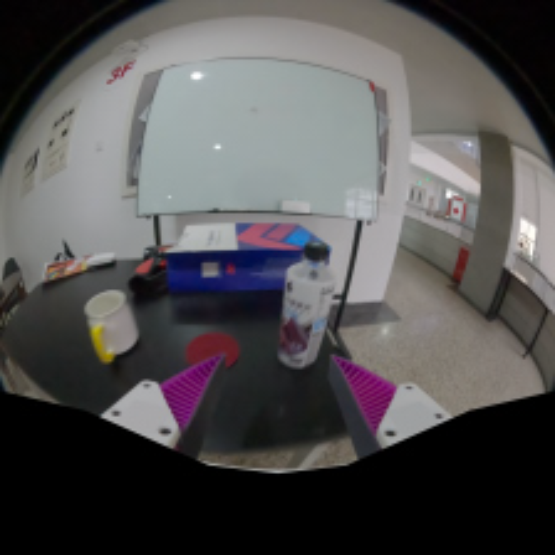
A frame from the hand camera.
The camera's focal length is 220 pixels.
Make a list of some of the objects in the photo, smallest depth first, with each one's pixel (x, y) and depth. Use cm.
- white mug: [110, 318]; 25.4 cm
- clear plastic bottle: [308, 293]; 26.4 cm
- red round coaster: [201, 348]; 33.7 cm
- black red object: [149, 278]; 46.7 cm
- blue cardboard box: [246, 256]; 51.1 cm
- whiteboard: [221, 135]; 80.0 cm

